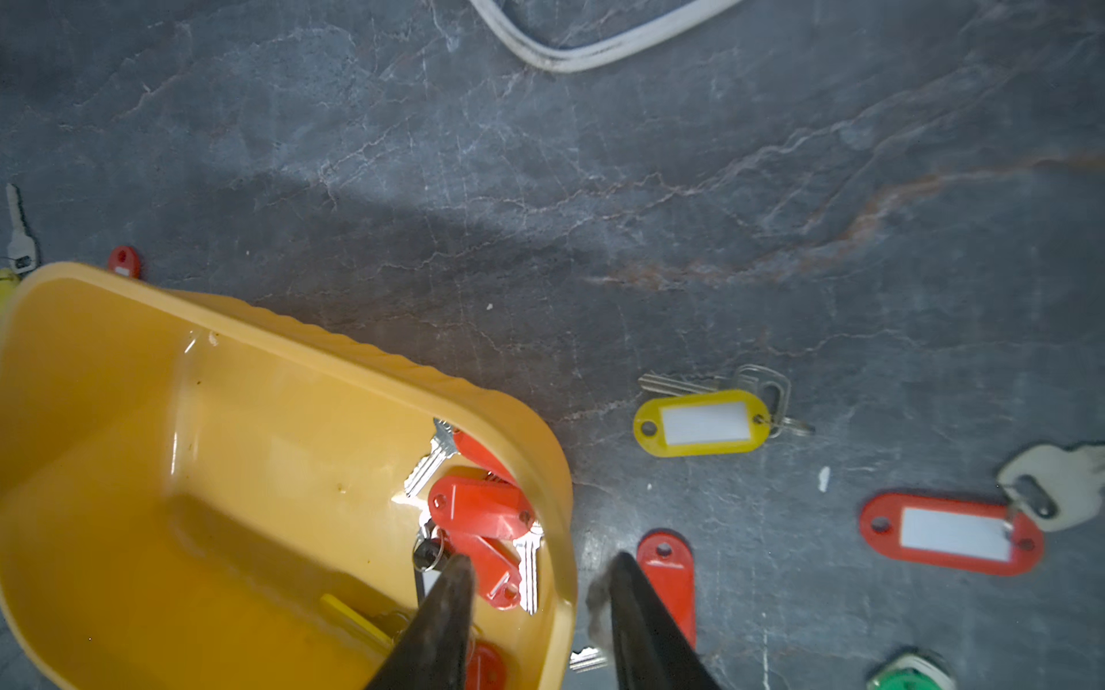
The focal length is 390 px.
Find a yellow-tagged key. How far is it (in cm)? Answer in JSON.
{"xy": [704, 422], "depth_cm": 14.8}
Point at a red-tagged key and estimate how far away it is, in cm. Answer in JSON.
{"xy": [473, 506], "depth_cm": 16.6}
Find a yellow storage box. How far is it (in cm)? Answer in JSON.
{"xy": [216, 439], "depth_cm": 21.2}
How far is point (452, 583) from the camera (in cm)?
8.0
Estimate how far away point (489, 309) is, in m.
0.171
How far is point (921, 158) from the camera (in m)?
0.129
